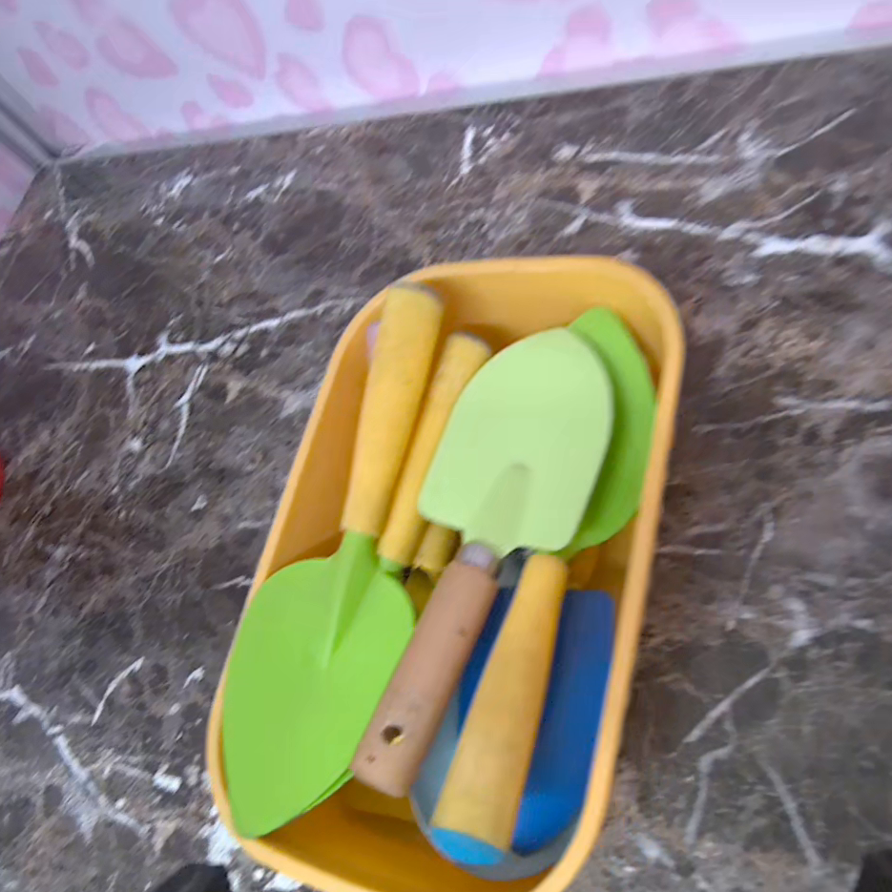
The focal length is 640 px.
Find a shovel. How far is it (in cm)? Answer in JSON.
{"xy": [523, 446], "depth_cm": 27.3}
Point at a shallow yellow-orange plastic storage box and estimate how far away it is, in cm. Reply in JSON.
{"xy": [358, 852], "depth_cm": 24.6}
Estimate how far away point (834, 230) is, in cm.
31.4
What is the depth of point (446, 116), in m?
0.444
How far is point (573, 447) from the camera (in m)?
0.265
